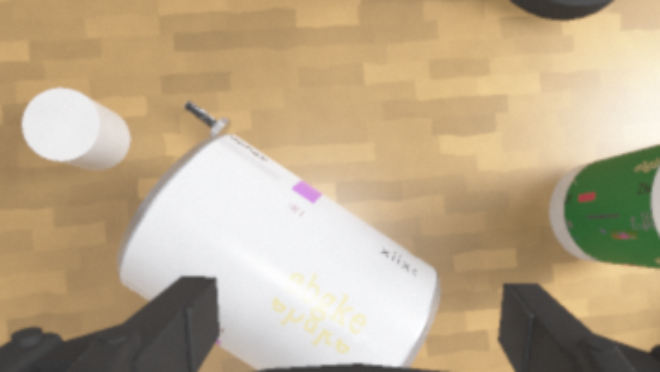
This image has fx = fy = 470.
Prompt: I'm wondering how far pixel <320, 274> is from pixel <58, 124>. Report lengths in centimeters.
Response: 13.2

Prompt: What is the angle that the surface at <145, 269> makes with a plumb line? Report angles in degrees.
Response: 54

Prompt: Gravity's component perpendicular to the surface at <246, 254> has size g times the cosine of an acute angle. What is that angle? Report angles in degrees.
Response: 5

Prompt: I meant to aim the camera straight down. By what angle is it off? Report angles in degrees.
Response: 6

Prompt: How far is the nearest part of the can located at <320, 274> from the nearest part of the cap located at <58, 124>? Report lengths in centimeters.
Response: 4.4

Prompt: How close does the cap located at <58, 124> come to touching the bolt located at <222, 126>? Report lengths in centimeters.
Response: 3.0

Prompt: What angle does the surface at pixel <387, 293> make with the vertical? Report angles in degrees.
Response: 60

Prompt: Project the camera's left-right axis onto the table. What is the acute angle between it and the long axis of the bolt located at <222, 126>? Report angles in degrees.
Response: 37

